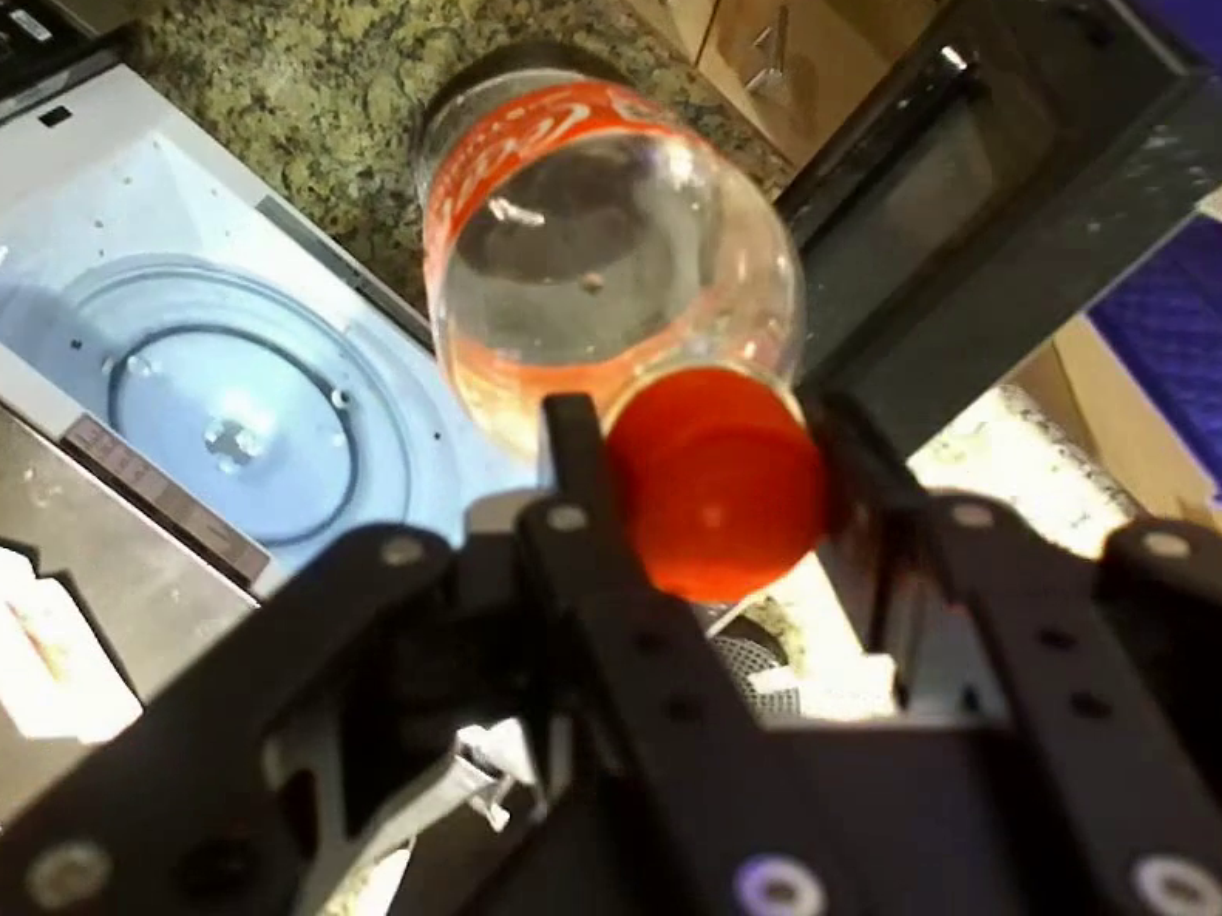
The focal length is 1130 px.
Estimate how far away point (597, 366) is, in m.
0.20
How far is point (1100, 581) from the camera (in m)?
0.12
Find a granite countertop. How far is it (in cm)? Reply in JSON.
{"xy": [281, 3], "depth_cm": 65.7}
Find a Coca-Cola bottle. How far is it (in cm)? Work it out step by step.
Pixel: (590, 252)
Edges: (509, 450), (749, 183)
Apparent size = √((749 - 509)² + (450 - 183)²) = 359 px
Physical size ≈ 6.9 cm
Distance from the camera = focal length × physical size / apparent size = 1130 × 6.9 / 359 = 21.7 cm
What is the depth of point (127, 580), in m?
0.47
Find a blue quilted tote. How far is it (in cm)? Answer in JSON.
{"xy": [1207, 346], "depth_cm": 49.5}
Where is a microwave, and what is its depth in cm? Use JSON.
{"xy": [20, 436], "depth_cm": 44.9}
